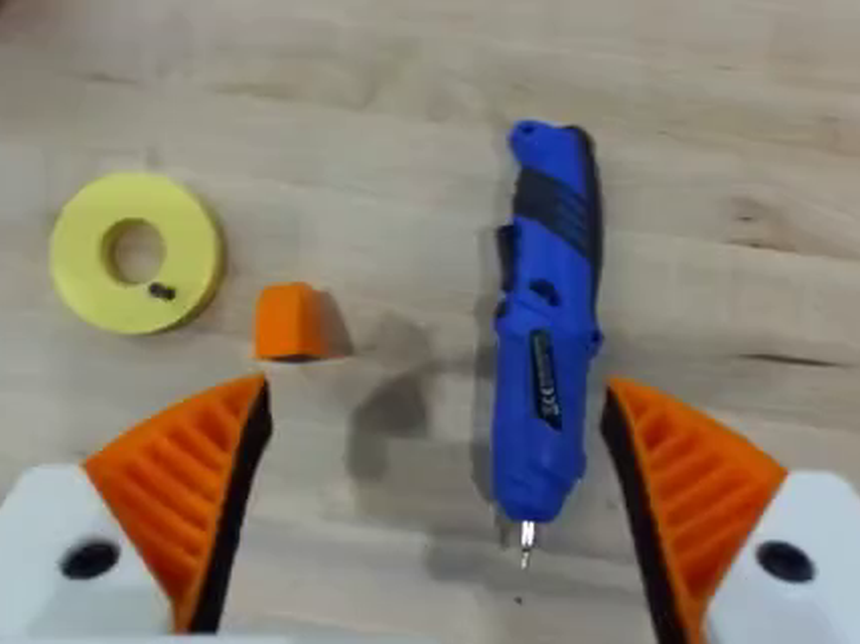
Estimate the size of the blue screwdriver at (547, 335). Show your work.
Physical size ≈ 20.0 cm
Opposite edges: (542, 524), (554, 128)
Apparent size = √((554 − 542)² + (524 − 128)²) = 396 px
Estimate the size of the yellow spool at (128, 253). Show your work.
Physical size ≈ 9.2 cm
Opposite edges: (51, 253), (222, 253)
Apparent size = 222 − 51 = 171 px
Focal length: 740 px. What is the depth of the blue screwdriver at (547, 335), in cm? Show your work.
Distance from the camera = focal length × physical size / apparent size = 740 × 20.0 / 396 = 37.4 cm
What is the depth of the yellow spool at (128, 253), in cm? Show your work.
Distance from the camera = focal length × physical size / apparent size = 740 × 9.2 / 171 = 39.8 cm
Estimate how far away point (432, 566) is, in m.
0.403
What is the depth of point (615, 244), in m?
0.408
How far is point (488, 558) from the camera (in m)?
0.403
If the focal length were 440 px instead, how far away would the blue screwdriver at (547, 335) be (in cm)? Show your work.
Distance from the camera = focal length × physical size / apparent size = 440 × 20.0 / 396 = 22.2 cm
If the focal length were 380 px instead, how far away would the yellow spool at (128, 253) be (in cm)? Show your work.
Distance from the camera = focal length × physical size / apparent size = 380 × 9.2 / 171 = 20.4 cm
